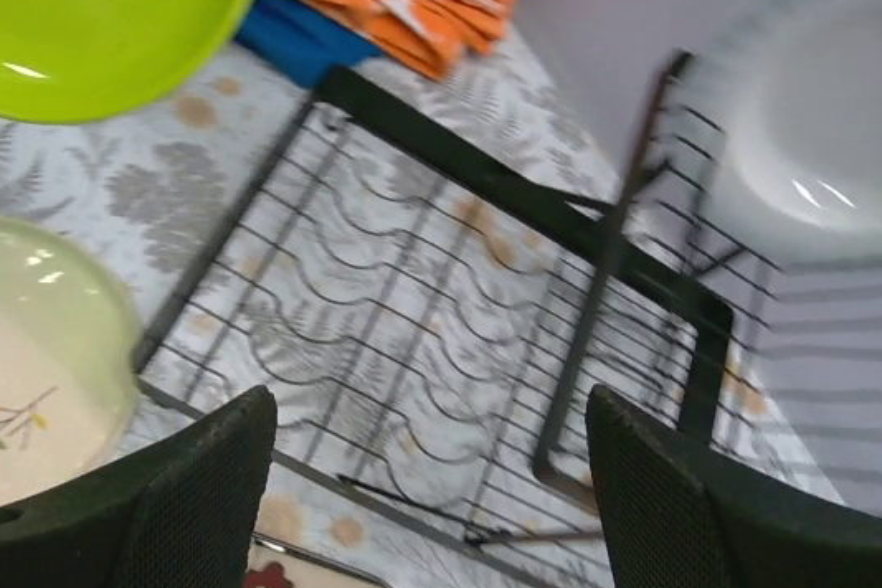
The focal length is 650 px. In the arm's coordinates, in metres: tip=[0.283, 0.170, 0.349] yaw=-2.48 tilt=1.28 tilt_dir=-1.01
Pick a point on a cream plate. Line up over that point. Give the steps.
Cream plate: at (833, 78)
Going straight down, the gripper lands at: (267, 518)
Error right in the image ≈ 0.228 m
Error up in the image ≈ 0.198 m
Image right, in the arm's axes = (cos(yaw), sin(yaw)) = (cos(-2.48), sin(-2.48)) = (-0.789, -0.614)
Image up, in the arm's axes = (-sin(yaw), cos(yaw)) = (0.614, -0.789)
Move = error right · image right + error up · image up = 0.228 · (-0.789, -0.614) + 0.198 · (0.614, -0.789) = (-0.058, -0.296) m
Target = tip + move = (0.283, 0.170) + (-0.058, -0.296) = (0.225, -0.126) m
Distance to move = √((-0.058)² + (-0.296)²) = 0.302 m
Lined up before moving (within 0.02 m)? 0.302 ≥ 0.02, so no
